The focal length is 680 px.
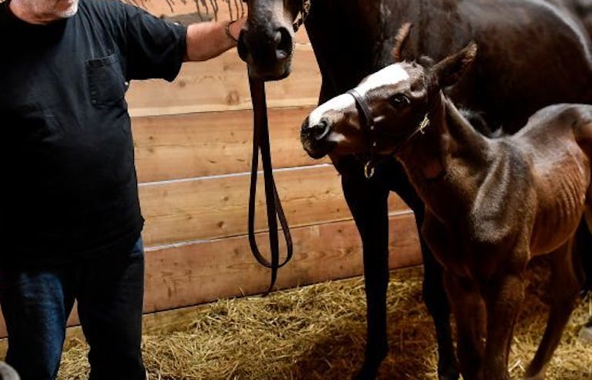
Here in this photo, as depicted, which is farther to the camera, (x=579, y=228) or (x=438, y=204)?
(x=579, y=228)

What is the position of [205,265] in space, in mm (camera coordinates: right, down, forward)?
(-437, 360, 3317)

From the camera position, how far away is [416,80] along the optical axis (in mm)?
1757

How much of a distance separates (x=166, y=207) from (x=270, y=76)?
1434 millimetres

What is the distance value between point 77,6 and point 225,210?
1556mm

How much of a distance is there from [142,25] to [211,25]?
0.22 meters

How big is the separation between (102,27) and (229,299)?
1.76 meters

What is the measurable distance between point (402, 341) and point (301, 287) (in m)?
0.63

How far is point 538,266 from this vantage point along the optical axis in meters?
3.84

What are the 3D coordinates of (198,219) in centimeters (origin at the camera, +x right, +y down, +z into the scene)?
(-46, 14, 326)

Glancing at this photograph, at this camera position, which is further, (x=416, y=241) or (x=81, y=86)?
(x=416, y=241)

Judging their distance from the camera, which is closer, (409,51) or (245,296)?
(409,51)

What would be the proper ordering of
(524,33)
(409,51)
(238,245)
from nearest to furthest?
(409,51)
(524,33)
(238,245)

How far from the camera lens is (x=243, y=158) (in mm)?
3292

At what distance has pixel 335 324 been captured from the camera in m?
3.30

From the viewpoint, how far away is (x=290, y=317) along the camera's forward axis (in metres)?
3.34

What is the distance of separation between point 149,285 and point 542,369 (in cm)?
174

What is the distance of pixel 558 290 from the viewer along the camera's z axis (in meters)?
2.48

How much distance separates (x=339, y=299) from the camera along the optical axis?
11.5 feet

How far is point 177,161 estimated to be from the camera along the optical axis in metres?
3.16

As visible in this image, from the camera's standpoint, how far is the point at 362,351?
3.07 meters

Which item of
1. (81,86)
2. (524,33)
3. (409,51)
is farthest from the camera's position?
(524,33)

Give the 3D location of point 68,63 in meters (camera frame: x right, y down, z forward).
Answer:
(-0.63, -0.35, 1.85)
